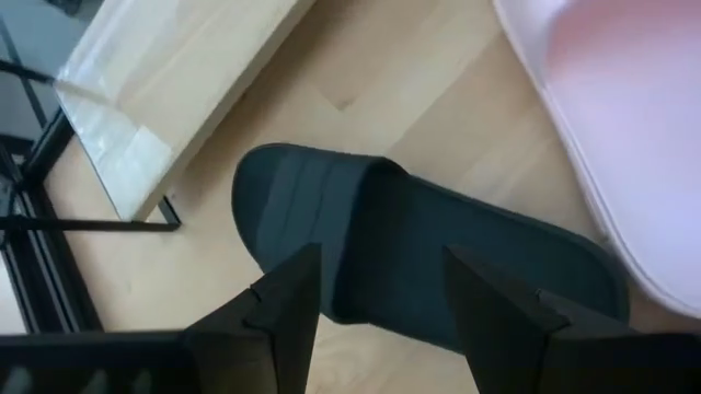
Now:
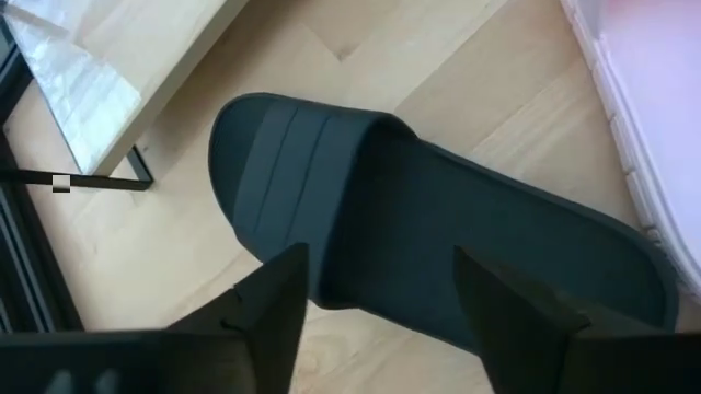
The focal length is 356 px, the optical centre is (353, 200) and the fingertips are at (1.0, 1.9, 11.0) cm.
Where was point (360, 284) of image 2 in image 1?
[369, 300]
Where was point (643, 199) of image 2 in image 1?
[597, 216]
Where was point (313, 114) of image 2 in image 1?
[320, 160]
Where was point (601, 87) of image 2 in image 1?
[554, 124]
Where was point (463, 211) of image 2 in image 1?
[452, 234]
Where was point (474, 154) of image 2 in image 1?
[458, 186]
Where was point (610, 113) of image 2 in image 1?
[565, 145]
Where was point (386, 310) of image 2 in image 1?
[393, 323]
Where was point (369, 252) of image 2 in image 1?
[375, 273]
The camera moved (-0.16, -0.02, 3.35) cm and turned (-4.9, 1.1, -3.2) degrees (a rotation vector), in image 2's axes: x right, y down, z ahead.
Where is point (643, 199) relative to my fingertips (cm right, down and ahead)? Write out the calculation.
In image 1: (597, 216)
Lens distortion: small
Without the rotation = (597, 216) rotated by (4.9, -1.1, 3.2) degrees = (586, 199)
Shift in x = 586 - 643 = -57 px
Pixels from centre = 586 - 353 = 233 px
Depth = (focal length · move right - pixels from centre · move ahead) / shift = (356 · (-0.16) - 233 · 3.35) / (-57) = (-56.96 - 780.55) / (-57) = -837.51 / (-57) = 14.7 cm
Right of the camera ≈ 12.2 cm
Down from the camera ≈ 0.0 cm
Offset = (right, down, depth) - fingertips = (12.2, 0.0, 14.7) - (1.0, 1.9, 11.0) = (11.2, -1.9, 3.7) cm
Is that point where the fingertips would close? no
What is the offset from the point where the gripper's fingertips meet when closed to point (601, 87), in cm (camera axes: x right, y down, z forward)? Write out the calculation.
In image 1: (554, 124)
Lens distortion: small
Without the rotation = (554, 124) rotated by (4.9, -1.1, 3.2) degrees = (554, 104)
Shift in x = 554 - 601 = -47 px
Pixels from centre = 554 - 353 = 201 px
Depth = (focal length · move right - pixels from centre · move ahead) / shift = (356 · (-0.16) - 201 · 3.35) / (-47) = (-56.96 - 673.35) / (-47) = -730.31 / (-47) = 15.5 cm
Right of the camera ≈ 11.0 cm
Down from the camera ≈ -5.0 cm
Offset = (right, down, depth) - fingertips = (11.0, -5.0, 15.5) - (1.0, 1.9, 11.0) = (10.0, -6.9, 4.5) cm
Is that point where the fingertips would close? no
